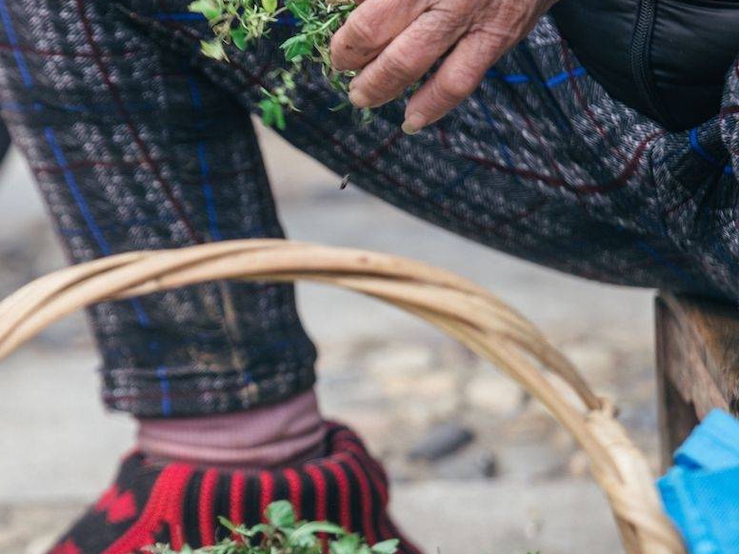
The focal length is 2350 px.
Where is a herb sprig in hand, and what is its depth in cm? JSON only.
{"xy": [279, 2], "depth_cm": 102.6}
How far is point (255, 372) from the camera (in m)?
1.148
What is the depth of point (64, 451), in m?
1.523
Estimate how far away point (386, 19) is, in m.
0.920
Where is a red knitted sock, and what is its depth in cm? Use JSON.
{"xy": [176, 523], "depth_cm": 112.4}
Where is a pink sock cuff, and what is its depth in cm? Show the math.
Position in the image: (238, 437)
Edges: (137, 446), (324, 428)
Size in the image = √((324 − 137)² + (446 − 428)²) = 188 px
Physical size ≈ 9.2 cm
Distance from the camera = focal length × physical size ÷ size in the image = 2350 × 9.2 ÷ 188 = 115.0 cm
